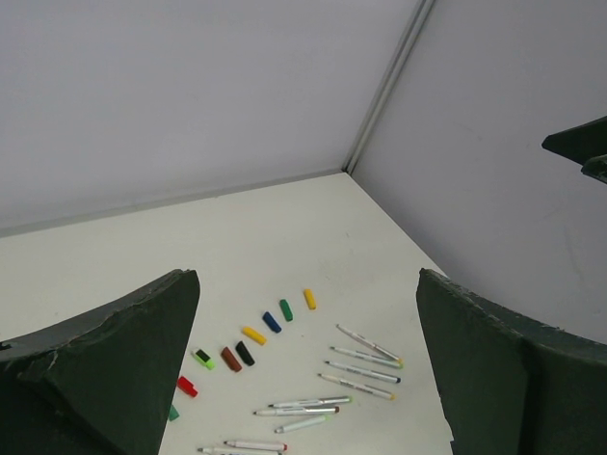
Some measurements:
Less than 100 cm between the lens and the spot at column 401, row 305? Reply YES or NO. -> YES
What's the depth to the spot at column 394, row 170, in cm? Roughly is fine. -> I'd say 99 cm.
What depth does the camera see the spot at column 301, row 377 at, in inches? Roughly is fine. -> Depth: 24 in.
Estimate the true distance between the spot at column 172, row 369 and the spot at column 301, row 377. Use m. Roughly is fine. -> Looks like 0.52 m.
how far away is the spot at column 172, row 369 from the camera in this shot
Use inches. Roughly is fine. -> 5 in.
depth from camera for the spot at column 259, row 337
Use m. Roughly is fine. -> Around 0.62 m.
